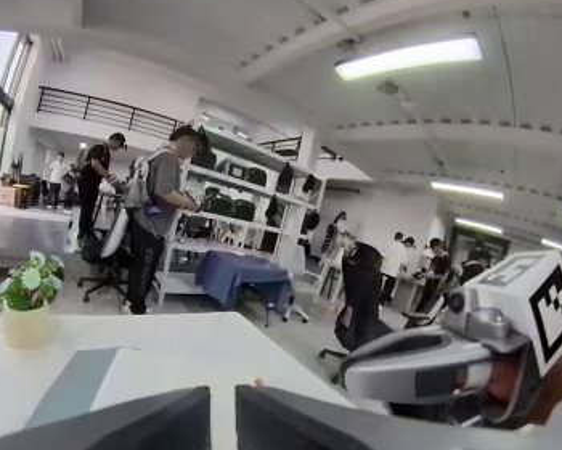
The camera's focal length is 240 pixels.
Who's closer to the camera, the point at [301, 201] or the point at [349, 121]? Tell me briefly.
The point at [301, 201] is the nearer one.
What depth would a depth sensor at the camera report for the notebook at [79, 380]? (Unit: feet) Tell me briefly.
It's 0.7 feet away.
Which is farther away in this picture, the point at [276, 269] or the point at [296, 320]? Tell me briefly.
I think the point at [296, 320].
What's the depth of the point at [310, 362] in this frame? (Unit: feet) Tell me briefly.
Estimated at 6.5 feet.
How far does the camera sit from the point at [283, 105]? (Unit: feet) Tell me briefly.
The camera is 11.6 feet from the point at [283, 105].
